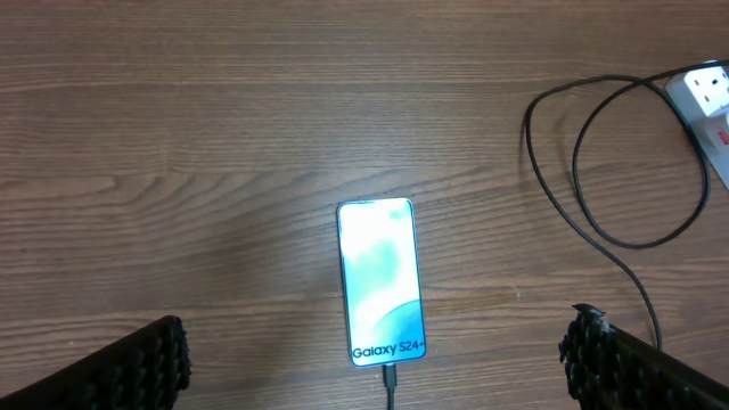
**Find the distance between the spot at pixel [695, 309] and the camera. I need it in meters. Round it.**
Approximately 0.43 meters.

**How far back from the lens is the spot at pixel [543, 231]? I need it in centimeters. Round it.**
Approximately 41 centimeters.

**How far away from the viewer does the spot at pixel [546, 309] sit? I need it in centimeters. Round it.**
Approximately 40 centimeters.

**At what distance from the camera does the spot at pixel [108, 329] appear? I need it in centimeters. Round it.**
Approximately 33 centimeters.

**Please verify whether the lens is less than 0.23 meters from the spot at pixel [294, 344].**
No.

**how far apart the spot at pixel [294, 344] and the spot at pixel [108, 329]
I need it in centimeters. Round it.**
Approximately 16 centimeters.

